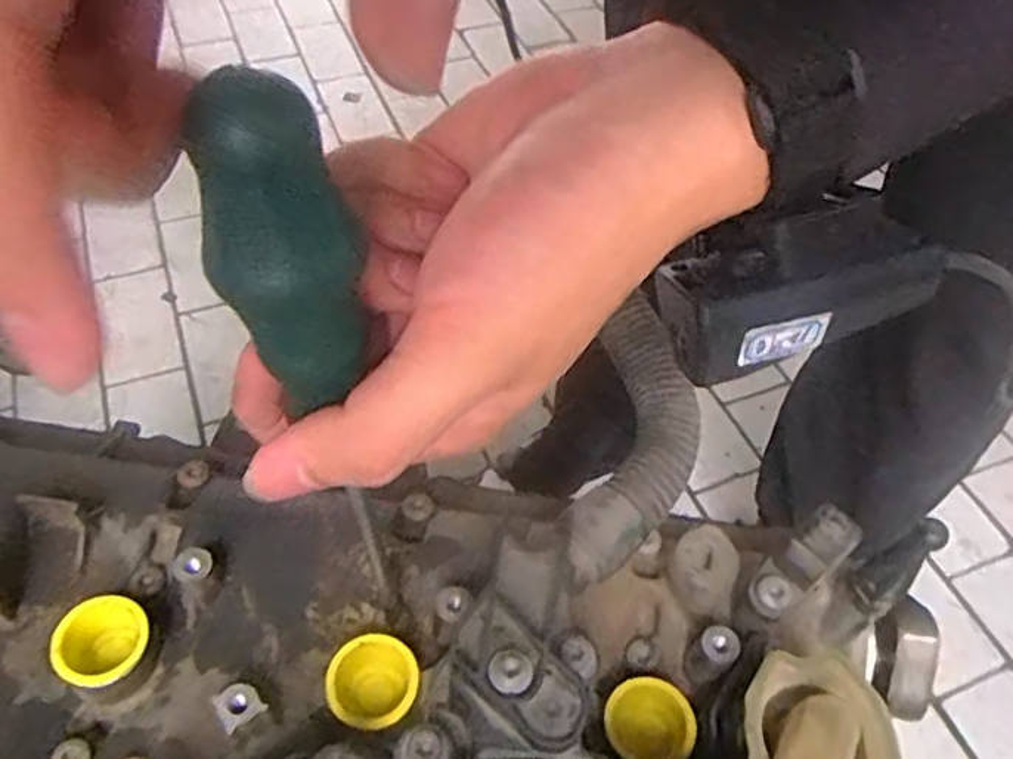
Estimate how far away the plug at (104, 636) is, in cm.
26.8
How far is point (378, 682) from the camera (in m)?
0.256
